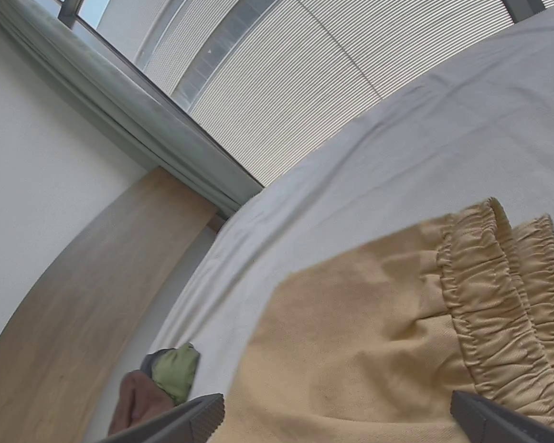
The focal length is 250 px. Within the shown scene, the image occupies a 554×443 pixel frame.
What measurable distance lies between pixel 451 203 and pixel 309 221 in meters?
0.244

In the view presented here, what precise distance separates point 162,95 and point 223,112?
36.2 cm

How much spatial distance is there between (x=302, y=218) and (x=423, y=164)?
23.3 centimetres

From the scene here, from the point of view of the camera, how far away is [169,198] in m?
1.212

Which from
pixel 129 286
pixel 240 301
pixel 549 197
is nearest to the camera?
pixel 549 197

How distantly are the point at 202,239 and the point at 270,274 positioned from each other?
926 mm

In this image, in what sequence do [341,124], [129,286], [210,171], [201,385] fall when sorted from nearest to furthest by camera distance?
[201,385] < [129,286] < [341,124] < [210,171]

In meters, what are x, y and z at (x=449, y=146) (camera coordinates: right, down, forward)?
(0.195, -0.098, 0.245)

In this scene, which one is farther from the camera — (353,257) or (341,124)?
(341,124)

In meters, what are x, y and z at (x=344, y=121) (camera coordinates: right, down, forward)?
(0.266, -0.434, 1.016)

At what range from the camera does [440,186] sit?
207 mm

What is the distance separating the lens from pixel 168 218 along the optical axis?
1.154 metres

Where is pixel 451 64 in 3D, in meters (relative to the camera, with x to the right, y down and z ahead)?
(0.441, -0.464, 0.535)

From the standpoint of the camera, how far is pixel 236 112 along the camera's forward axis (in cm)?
113.6

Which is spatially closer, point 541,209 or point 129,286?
point 541,209

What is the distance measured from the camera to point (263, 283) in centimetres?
37.4

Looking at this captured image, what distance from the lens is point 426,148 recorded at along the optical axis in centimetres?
28.6

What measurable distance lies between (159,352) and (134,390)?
0.092 metres

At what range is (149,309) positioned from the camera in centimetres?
88.9

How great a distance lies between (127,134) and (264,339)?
52.79 inches

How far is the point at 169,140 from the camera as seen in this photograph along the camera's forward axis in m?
1.134

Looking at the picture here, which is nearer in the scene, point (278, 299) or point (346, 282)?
point (346, 282)

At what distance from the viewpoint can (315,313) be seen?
0.547ft
